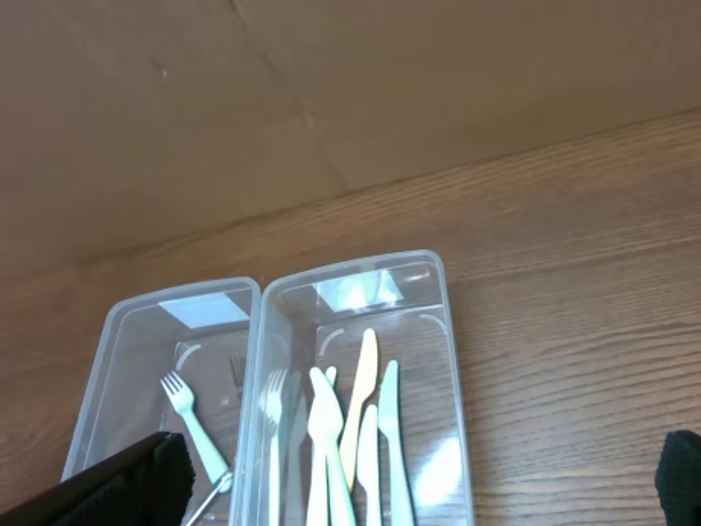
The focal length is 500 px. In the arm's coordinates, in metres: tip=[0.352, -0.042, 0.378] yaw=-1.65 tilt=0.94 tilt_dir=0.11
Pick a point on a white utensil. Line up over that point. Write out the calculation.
White utensil: at (400, 503)
Going straight down, the gripper lands at: (527, 517)
Offset right in the picture ≈ -0.113 m
Offset up in the picture ≈ 0.011 m
Picture right, in the arm's axes = (cos(yaw), sin(yaw)) = (cos(-1.65), sin(-1.65)) = (-0.079, -0.997)
Picture up, in the arm's axes = (-sin(yaw), cos(yaw)) = (0.997, -0.079)
Move = offset right · picture right + offset up · picture up = -0.113 · (-0.079, -0.997) + 0.011 · (0.997, -0.079) = (0.020, 0.112) m
New position = tip + move = (0.352, -0.042) + (0.020, 0.112) = (0.372, 0.070) m
Distance to move = √(0.020² + 0.112²) = 0.114 m
Lined up before moving (within 0.02 m)? 0.114 ≥ 0.02, so no
